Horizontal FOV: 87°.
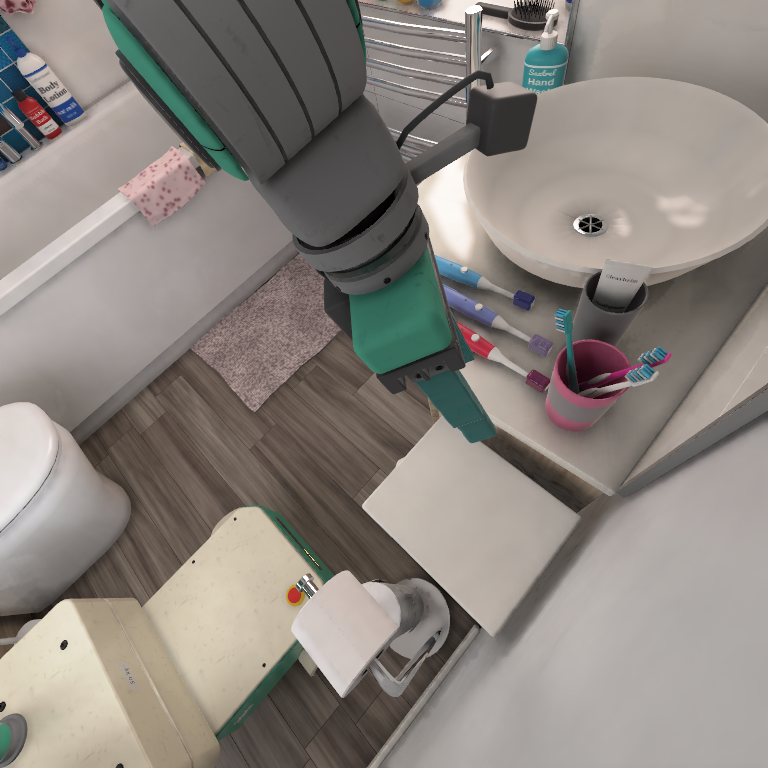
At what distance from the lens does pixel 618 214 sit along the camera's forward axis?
666 mm

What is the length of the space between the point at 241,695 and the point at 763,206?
50.02 inches

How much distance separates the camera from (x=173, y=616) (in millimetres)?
1002

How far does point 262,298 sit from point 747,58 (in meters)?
1.553

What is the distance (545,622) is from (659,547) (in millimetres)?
204

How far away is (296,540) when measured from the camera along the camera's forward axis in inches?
42.68

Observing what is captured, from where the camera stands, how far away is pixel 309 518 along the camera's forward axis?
1271 mm

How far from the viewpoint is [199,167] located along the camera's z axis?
1300mm

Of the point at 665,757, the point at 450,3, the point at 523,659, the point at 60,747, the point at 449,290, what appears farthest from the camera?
the point at 450,3

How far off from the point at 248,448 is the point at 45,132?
1.350 m

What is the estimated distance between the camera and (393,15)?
3.187 ft

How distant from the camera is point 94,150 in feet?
5.072

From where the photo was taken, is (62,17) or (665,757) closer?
(665,757)

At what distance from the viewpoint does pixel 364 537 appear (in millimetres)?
1213

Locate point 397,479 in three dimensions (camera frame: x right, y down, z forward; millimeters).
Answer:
(20, 143, 605)

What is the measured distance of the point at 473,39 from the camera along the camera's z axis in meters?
0.783

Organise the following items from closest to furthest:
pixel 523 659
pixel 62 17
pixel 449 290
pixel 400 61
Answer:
pixel 523 659 → pixel 449 290 → pixel 400 61 → pixel 62 17

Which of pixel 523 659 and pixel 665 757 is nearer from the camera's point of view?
pixel 665 757

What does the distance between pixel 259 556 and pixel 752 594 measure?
105.6 centimetres

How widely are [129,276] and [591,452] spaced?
4.726ft

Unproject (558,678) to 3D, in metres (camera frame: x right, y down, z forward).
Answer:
(0.114, 0.193, 0.265)

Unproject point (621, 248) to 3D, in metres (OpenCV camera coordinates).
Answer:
(0.373, -0.213, 0.635)

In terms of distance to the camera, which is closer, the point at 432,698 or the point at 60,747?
the point at 60,747
